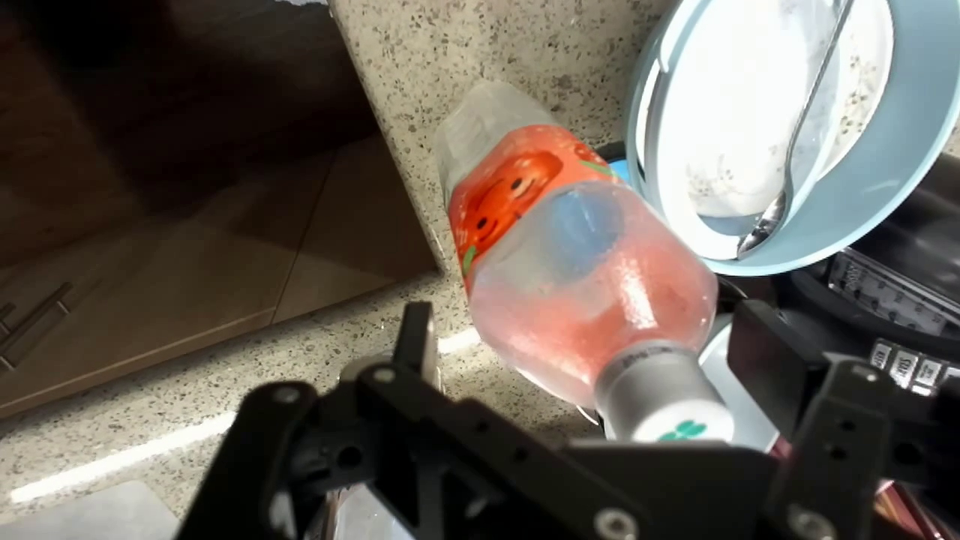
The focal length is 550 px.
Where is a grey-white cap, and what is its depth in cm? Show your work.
Pixel: (659, 390)
Edges: (595, 394), (718, 393)
Apparent size = sqrt((718 - 595)^2 + (394 - 393)^2) = 123 px
Real size: about 3.3 cm
Depth = focal length * real size / apparent size = 550 * 3.3 / 123 = 14.8 cm
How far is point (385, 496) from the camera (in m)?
0.112
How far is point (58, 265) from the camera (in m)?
1.029
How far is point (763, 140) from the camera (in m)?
0.402
